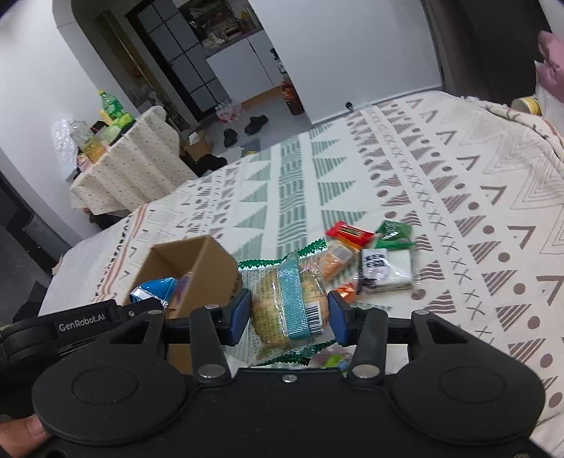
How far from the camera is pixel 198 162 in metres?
1.751

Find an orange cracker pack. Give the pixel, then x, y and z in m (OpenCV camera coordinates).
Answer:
(335, 262), at (0.060, 0.041, 0.337)

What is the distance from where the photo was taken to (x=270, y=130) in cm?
194.8

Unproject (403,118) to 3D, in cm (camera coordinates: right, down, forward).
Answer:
(25.4, -25.0, 50.4)

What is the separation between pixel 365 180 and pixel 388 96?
51.92 inches

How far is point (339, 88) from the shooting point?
140.0 centimetres

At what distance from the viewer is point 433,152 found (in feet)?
1.337

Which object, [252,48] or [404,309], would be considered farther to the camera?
[252,48]

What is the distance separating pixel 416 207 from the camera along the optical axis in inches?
14.17

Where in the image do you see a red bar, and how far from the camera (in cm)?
(349, 233), 36.7 cm

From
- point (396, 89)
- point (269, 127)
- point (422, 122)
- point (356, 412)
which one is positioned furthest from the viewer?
point (269, 127)

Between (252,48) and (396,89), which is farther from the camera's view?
(252,48)

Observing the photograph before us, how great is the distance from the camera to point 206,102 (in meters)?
3.059

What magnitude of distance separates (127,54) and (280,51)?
2583 millimetres

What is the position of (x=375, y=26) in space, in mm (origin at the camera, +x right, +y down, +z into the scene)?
(483, -1147, 1081)

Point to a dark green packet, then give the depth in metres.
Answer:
[393, 233], 0.314 metres

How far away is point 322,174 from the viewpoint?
514mm

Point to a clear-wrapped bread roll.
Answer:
(282, 307)

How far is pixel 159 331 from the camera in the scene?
0.240 ft

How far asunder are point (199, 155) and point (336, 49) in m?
1.402

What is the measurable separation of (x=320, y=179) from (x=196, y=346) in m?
0.469
